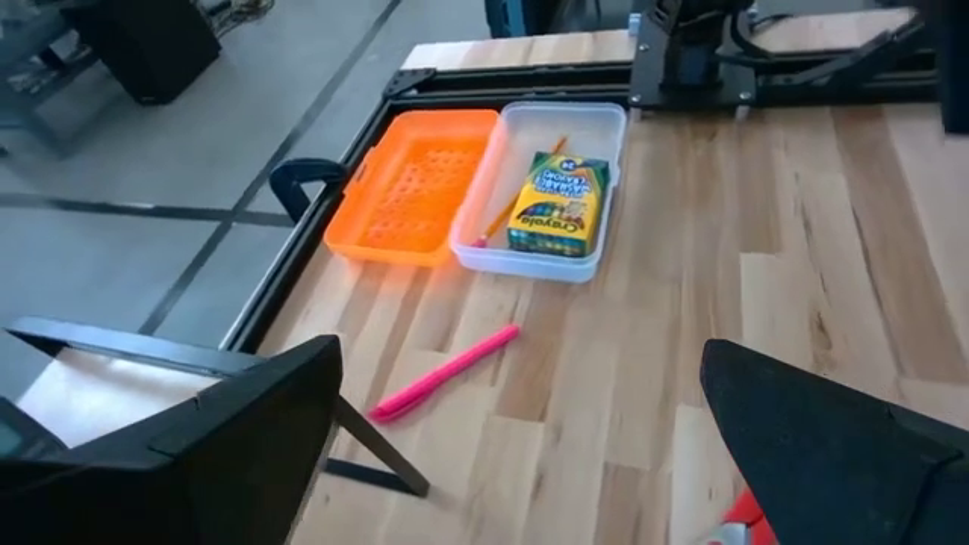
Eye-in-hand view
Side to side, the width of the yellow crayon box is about 8 cm.
